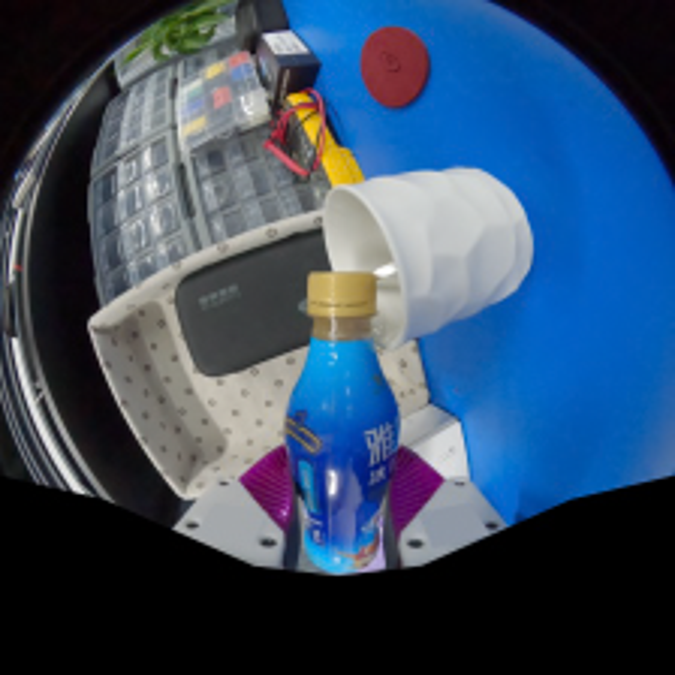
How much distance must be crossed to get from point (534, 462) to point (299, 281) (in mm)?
276

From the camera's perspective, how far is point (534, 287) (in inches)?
4.76

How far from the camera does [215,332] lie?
0.230m

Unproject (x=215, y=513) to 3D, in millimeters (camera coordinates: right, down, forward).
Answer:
(-43, 61, 67)

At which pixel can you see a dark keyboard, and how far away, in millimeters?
(167, 176), 264 millimeters

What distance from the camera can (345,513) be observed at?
0.309 ft

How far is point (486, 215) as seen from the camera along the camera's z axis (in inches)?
3.72

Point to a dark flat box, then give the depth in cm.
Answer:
(248,305), 23.7 cm

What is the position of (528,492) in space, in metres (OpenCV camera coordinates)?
(0.183, 0.151, 0.164)

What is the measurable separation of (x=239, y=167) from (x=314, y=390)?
354mm

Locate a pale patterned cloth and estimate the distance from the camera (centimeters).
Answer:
(158, 387), 28.6 centimeters

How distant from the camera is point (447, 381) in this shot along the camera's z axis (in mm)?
264

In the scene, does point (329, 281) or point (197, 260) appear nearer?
point (329, 281)

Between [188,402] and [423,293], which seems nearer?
[423,293]

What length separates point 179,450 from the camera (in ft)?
0.916

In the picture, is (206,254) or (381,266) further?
(206,254)

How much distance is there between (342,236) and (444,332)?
5.82 inches

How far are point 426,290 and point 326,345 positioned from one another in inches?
1.64

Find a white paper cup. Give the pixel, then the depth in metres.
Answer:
(441, 242), 0.088 metres

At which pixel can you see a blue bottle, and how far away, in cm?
[345,447], 8.8 cm

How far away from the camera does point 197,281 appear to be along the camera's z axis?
0.721ft

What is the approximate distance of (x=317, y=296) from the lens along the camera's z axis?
0.096 meters
